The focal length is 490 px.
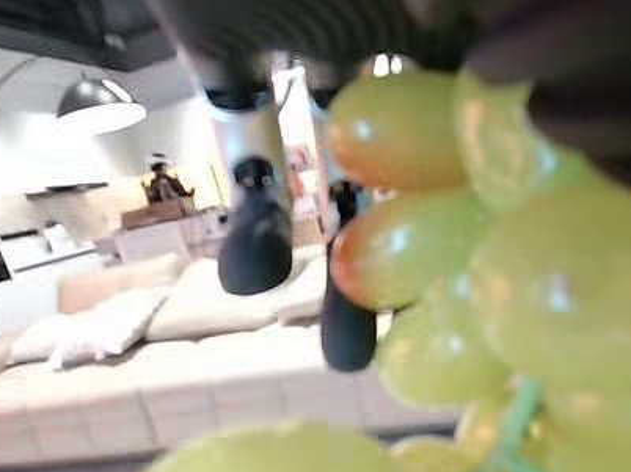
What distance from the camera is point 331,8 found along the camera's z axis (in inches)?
3.15

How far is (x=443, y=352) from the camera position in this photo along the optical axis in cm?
7.7

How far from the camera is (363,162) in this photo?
0.095 meters

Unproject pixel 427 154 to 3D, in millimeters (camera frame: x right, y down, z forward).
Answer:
(20, -15, 88)

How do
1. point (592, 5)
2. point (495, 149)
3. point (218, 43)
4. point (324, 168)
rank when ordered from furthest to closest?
1. point (324, 168)
2. point (218, 43)
3. point (495, 149)
4. point (592, 5)

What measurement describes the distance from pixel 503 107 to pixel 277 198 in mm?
64

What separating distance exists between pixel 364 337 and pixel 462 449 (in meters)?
0.039

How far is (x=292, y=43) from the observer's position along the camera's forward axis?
0.092m

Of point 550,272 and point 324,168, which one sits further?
point 324,168

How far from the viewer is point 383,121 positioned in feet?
0.295

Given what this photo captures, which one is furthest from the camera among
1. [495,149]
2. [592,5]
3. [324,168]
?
[324,168]

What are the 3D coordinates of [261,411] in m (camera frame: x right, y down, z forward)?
(-0.190, 0.606, 1.661)

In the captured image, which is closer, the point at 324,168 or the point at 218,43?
the point at 218,43

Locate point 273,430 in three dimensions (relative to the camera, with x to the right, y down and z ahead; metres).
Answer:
(-0.005, 0.024, 0.059)

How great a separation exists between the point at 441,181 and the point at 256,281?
0.148ft

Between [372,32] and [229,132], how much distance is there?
43 mm

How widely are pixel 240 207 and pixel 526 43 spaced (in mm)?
73

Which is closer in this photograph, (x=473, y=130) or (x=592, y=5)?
(x=592, y=5)

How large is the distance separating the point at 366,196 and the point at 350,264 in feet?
0.085

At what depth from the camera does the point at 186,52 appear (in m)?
0.095

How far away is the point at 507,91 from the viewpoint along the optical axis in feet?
0.217

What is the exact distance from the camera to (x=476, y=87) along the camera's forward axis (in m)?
0.072

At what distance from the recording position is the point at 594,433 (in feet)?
0.174
